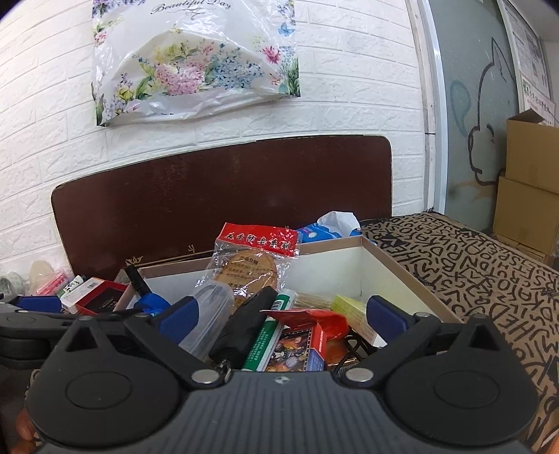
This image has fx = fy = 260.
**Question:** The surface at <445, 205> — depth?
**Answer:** Roughly 78.6 cm

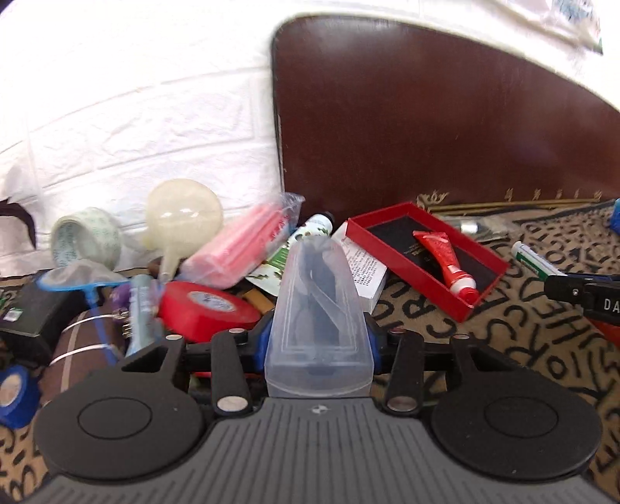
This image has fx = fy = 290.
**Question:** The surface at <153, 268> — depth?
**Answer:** Roughly 28.1 cm

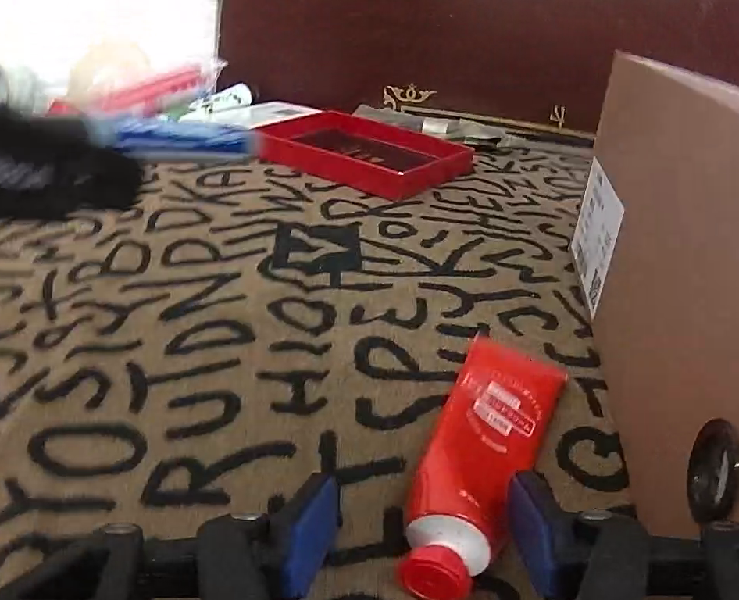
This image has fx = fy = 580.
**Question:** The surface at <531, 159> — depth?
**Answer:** Roughly 46.3 cm

